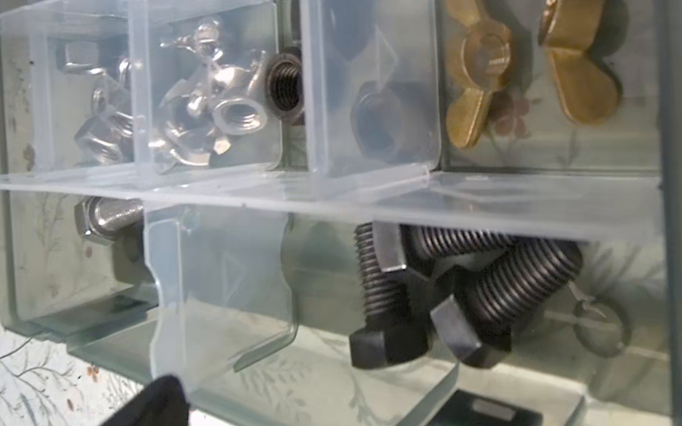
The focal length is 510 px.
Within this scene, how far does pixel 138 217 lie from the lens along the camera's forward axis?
0.809ft

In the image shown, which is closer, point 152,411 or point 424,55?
point 152,411

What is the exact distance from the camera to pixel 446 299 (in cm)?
14.2

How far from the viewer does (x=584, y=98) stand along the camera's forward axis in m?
0.12

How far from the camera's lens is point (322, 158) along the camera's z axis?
0.393 feet

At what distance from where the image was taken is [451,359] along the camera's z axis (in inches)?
6.17

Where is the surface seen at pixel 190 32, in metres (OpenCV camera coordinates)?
(-0.049, -0.058, 0.177)

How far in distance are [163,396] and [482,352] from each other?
7.9 centimetres

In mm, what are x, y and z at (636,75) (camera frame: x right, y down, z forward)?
(74, -32, 114)

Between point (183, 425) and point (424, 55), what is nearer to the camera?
point (183, 425)

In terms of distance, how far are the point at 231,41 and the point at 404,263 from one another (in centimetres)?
9.4

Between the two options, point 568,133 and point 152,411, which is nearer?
point 152,411

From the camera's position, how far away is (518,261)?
5.06 inches

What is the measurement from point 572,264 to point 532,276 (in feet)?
0.03

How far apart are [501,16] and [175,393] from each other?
112 millimetres

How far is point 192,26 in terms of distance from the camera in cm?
17.8

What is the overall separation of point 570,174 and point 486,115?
1.12 inches

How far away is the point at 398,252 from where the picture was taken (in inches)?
5.77

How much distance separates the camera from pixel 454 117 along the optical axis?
0.475ft

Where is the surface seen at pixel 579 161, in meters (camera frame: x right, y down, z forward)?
(0.064, -0.012, 0.129)
